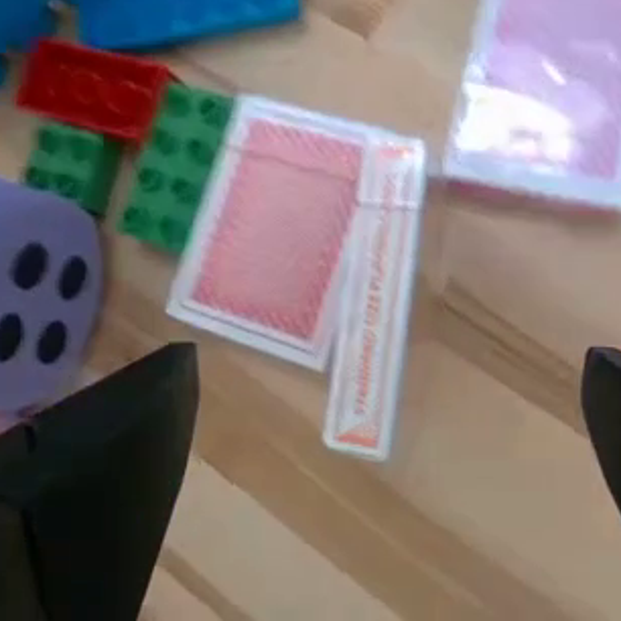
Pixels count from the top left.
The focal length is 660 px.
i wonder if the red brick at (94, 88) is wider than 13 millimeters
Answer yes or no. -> yes
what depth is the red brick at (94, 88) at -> ~0.272 meters
